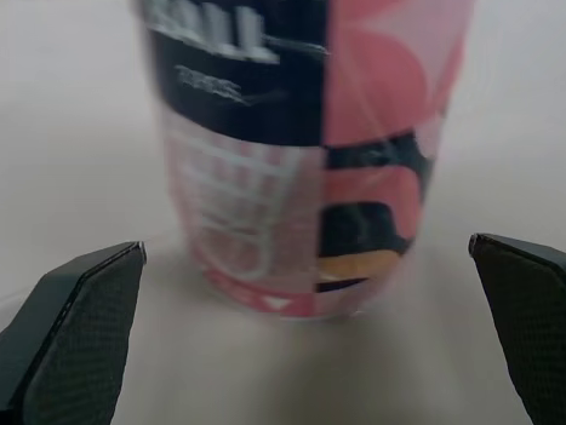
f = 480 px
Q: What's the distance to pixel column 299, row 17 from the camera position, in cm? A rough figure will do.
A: 7
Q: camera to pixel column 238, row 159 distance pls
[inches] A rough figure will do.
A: 3
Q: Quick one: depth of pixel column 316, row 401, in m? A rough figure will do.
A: 0.10
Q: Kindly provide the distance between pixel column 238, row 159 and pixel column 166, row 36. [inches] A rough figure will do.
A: 1
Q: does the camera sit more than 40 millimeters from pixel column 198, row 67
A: Yes.
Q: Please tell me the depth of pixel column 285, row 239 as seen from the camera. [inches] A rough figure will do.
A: 4
